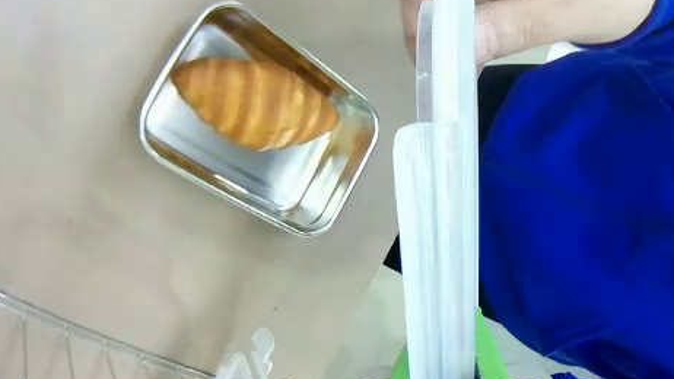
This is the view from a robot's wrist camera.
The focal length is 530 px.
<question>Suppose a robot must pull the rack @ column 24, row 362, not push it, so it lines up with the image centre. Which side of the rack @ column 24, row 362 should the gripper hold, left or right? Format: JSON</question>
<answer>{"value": "right"}</answer>
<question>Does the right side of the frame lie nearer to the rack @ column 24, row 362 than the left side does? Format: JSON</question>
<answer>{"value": "no"}</answer>
